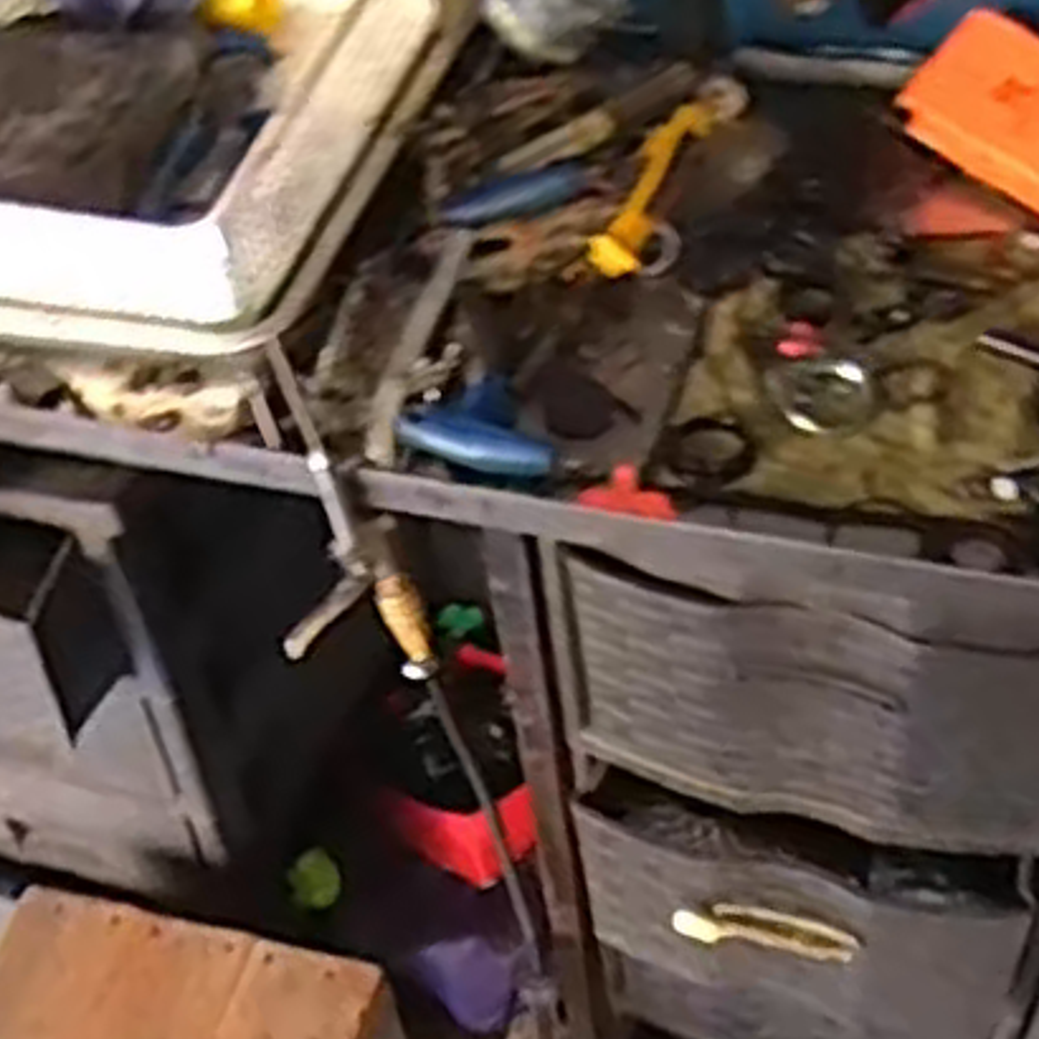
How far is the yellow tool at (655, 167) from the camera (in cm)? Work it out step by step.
Edge pixels: (692, 101), (604, 277)
Real size parallel to the image plane ≈ 11.4 cm
Apparent size = √((692 − 604)² + (277 − 101)²) = 197 px
Focal length ≈ 1550 px
Depth = focal length × real size / apparent size = 1550 × 11.4 / 197 = 89.7 cm
